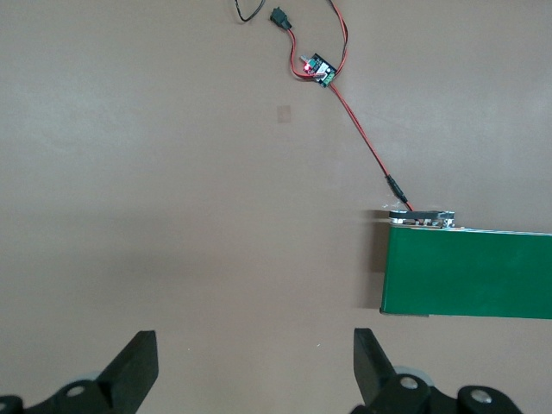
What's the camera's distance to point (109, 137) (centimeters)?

57.9 cm.

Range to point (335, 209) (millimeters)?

608 mm.

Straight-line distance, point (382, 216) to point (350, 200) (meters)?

0.067 m.

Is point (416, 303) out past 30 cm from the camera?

Yes.

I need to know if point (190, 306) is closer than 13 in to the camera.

No.

